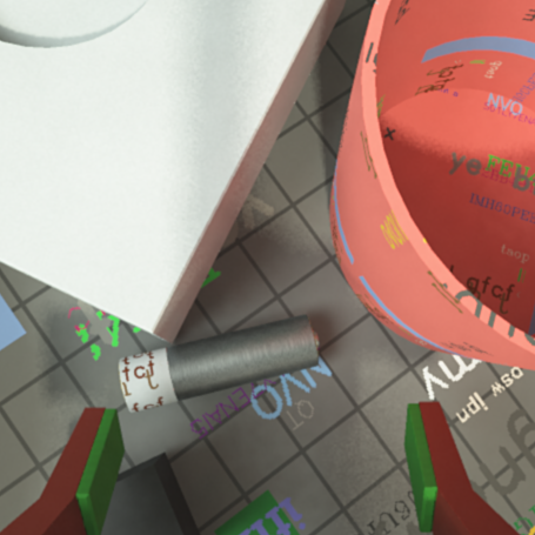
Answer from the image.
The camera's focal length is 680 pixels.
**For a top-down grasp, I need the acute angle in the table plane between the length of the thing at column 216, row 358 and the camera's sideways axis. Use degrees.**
13°

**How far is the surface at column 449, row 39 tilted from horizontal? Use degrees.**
85°

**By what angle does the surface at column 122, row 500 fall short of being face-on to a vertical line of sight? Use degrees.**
0°

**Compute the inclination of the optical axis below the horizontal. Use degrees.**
81°

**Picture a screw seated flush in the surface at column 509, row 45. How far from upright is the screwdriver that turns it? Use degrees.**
85°

